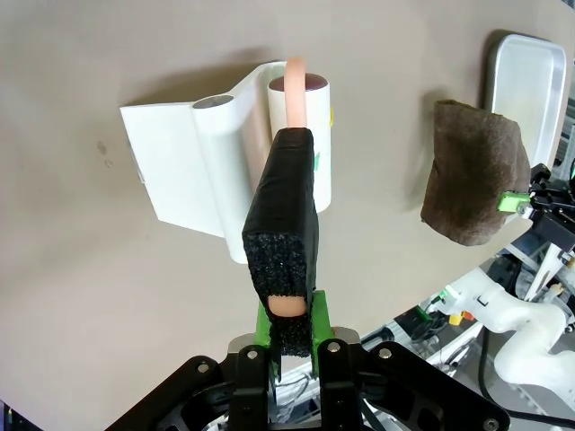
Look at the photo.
> Work out how far the cloth at (x=476, y=171) is from the camera's viewpoint. [m]
0.298 meters
> How far is the point at (x=563, y=189) from me, looking through this camera? [m]
0.284 meters
> Distance of the tray at (x=530, y=81) from the lens? [m]
0.414 meters
> Relative to the stand at (x=181, y=162), how far back does the point at (x=450, y=372) sit? [m]
0.933 meters
> Please estimate how far the tray at (x=530, y=81) lies from the stand at (x=181, y=162). [m]
0.573 meters
> Let me know the depth of the point at (x=147, y=352). [m]
0.344 meters
> Depth to the point at (x=303, y=229), please. [m]
0.108 meters
